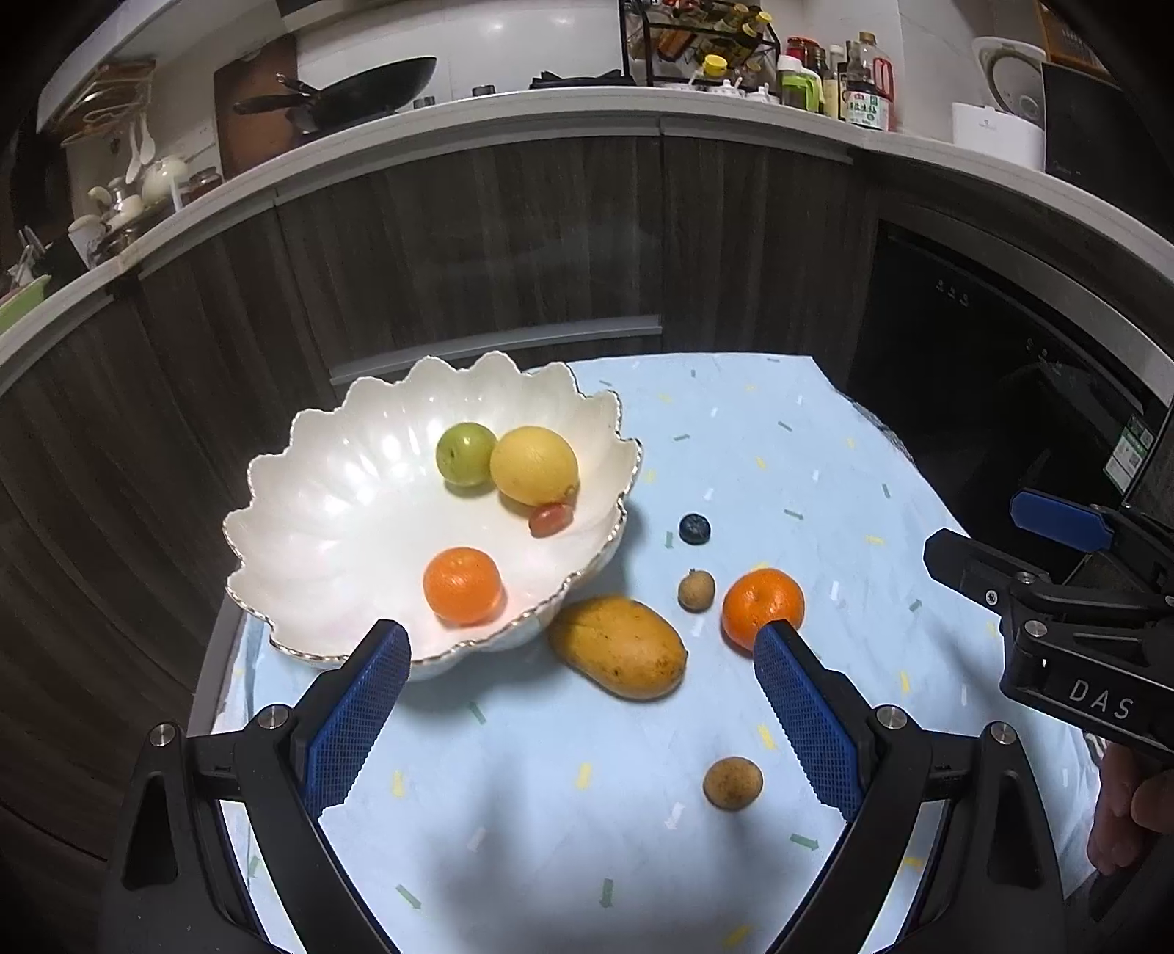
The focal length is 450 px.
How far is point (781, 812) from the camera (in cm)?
16.6
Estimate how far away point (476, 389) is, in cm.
37.4
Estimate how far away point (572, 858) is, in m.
0.160
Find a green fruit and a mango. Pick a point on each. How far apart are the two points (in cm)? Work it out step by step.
Green fruit: at (465, 453), depth ≈ 31.2 cm
Mango: at (618, 646), depth ≈ 21.4 cm
Difference across the image ≈ 14.6 cm
Depth difference = 31.2 - 21.4 = 9.8 cm
Straight-line distance = sqrt(difference across the image^2 + depth difference^2) = sqrt(14.6^2 + 9.8^2) = 17.6 cm
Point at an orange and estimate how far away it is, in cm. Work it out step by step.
Location: (461, 585)
Edge pixels: (450, 548), (476, 626)
Apparent size = sqrt((476 - 450)^2 + (626 - 548)^2) = 82 px
Real size ≈ 4.6 cm
Distance from the camera = focal length * real size / apparent size = 450 * 4.6 / 82 = 25.2 cm
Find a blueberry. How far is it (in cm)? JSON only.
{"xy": [694, 529], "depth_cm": 29.5}
